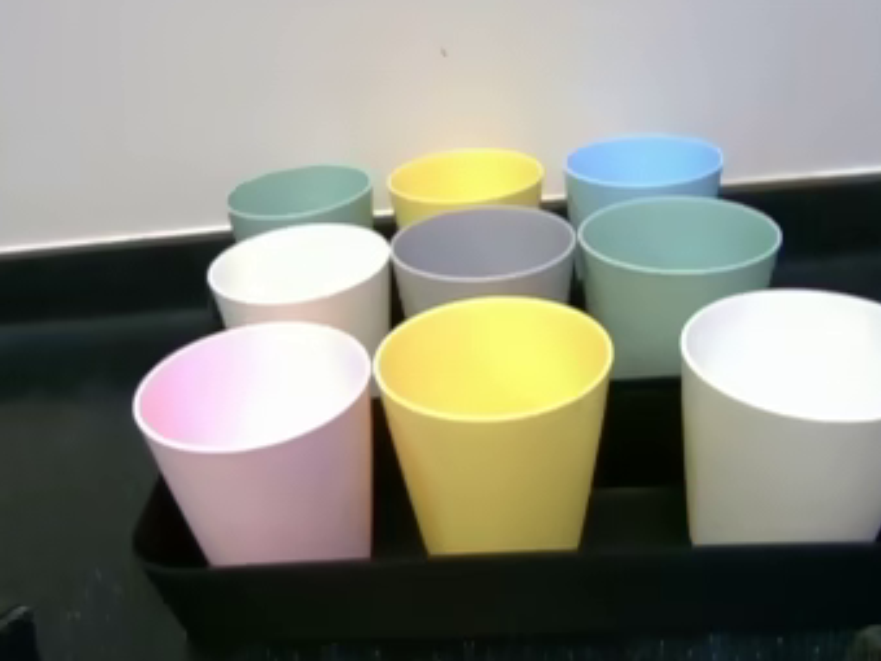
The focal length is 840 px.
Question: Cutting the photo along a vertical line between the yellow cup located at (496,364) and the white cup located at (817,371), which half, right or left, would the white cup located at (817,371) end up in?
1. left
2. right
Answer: 2

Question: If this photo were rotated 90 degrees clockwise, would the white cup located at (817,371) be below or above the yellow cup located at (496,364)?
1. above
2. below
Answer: 2

